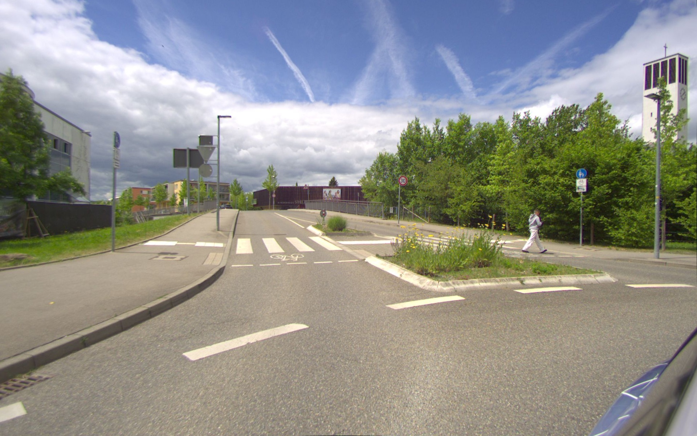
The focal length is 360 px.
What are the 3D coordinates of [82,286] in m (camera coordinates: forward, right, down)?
(5.86, -4.24, 1.13)

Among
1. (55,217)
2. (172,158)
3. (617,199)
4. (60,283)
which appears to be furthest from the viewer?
(172,158)

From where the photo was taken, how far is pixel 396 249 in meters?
9.91

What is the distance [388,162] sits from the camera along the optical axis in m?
32.8

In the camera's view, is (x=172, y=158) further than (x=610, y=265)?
Yes

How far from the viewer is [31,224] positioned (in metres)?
18.0

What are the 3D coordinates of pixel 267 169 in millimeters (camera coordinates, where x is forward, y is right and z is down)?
(68278, -14530, -8140)

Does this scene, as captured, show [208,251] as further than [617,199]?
No

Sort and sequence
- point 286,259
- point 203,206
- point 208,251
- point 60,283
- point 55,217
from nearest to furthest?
point 60,283 → point 286,259 → point 208,251 → point 55,217 → point 203,206

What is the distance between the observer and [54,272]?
687cm

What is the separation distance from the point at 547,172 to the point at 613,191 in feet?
8.96

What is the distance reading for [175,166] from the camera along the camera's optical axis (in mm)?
24124

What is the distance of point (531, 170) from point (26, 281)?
62.6 ft

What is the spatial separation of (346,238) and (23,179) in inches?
568

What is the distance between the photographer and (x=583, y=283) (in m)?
7.44

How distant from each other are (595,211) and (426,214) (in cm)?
1400

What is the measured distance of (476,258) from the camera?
907cm

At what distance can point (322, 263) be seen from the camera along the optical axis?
9.50m

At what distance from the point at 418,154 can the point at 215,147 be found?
18.5 meters

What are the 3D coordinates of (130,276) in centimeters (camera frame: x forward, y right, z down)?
(681, -402, 113)

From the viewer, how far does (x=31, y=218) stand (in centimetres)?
1781

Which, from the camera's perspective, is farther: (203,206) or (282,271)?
(203,206)

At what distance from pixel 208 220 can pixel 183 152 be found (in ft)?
20.2
